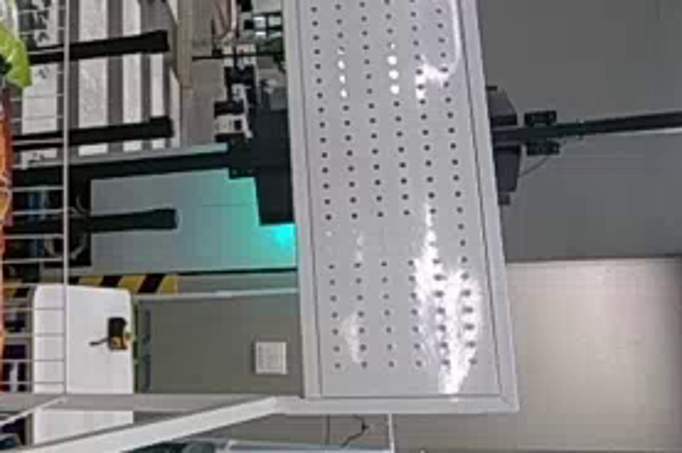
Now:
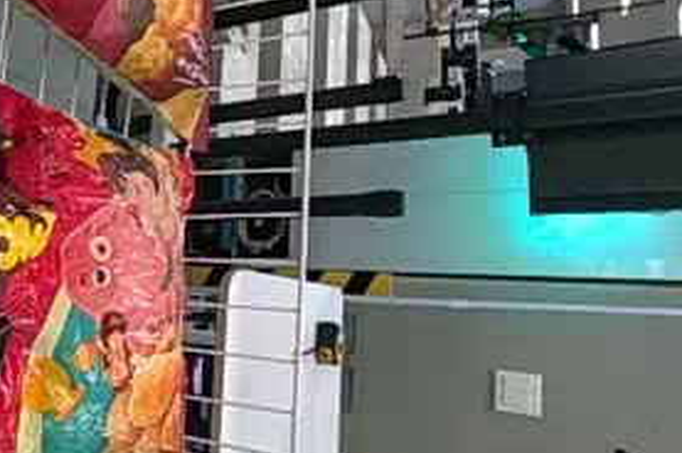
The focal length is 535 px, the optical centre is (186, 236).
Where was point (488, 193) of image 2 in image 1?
[244, 205]
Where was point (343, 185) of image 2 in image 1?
[131, 205]
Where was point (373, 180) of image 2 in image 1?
[152, 201]
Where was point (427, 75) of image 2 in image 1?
[214, 91]
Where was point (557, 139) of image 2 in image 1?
[268, 174]
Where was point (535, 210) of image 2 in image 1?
[263, 222]
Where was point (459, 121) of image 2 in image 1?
[205, 160]
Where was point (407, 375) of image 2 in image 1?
[192, 354]
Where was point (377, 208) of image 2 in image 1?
[158, 222]
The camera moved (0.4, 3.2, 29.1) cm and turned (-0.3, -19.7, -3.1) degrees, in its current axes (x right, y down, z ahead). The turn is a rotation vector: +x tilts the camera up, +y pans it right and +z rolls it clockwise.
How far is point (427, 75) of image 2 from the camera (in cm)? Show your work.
Same point in image 1: (214, 91)
Lens distortion: small
Corrected for the turn = (214, 91) rotated by (0.3, 19.7, 3.1) degrees = (419, 83)
Shift in x = 419 - 427 = -8 px, too small to triangulate
Estimated depth: about 652.6 cm
